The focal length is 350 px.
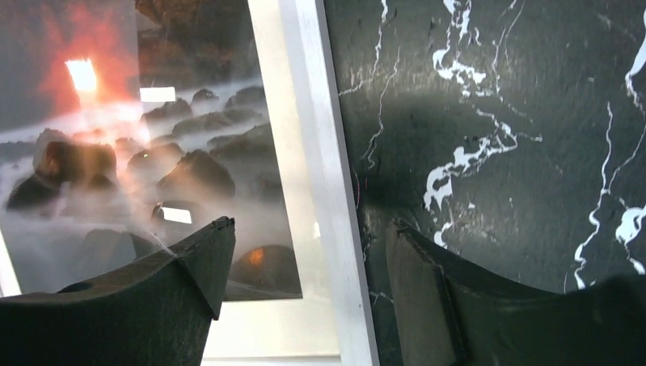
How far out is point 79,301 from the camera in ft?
0.20

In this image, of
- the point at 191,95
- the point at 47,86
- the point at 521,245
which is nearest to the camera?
the point at 521,245

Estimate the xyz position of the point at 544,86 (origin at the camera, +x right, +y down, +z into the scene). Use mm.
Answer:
(122, -53, 190)

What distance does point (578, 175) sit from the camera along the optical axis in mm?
195

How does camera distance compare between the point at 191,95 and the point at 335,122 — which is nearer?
the point at 335,122

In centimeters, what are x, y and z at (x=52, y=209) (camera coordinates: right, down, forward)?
(-21.3, 2.1, 27.5)

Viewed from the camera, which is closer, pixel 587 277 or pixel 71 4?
pixel 587 277

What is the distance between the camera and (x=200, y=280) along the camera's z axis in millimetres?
108

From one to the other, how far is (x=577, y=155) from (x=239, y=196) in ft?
0.68

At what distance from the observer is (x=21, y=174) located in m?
0.28

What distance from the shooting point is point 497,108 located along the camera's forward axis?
0.20 meters

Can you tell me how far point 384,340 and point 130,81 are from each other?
0.821 feet

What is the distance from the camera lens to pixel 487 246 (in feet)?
0.70

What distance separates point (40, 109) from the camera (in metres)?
0.26

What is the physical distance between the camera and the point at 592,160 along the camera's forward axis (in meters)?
0.19

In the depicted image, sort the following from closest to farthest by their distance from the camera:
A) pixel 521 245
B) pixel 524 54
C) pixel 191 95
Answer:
1. pixel 524 54
2. pixel 521 245
3. pixel 191 95

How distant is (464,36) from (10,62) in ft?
1.03

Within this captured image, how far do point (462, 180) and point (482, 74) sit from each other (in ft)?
0.20

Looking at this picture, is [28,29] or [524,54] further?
[28,29]

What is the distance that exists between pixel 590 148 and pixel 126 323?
0.23 meters

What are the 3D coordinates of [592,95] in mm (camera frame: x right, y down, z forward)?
(145, -47, 185)

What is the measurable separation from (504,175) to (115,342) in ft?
0.67

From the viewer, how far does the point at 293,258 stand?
240 millimetres
